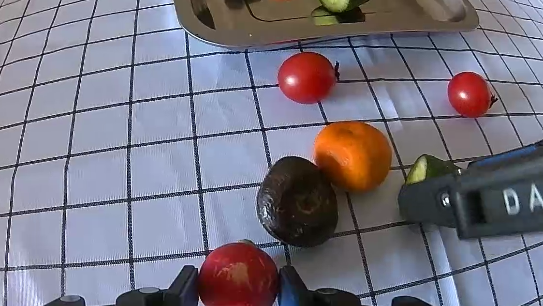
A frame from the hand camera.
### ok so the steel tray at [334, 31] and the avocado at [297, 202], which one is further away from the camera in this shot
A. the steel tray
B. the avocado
A

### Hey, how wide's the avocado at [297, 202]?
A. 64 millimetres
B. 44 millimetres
B

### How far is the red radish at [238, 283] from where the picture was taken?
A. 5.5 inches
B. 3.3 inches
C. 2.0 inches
A

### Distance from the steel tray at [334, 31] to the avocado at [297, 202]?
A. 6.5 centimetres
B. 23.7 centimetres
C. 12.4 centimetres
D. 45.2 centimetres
C

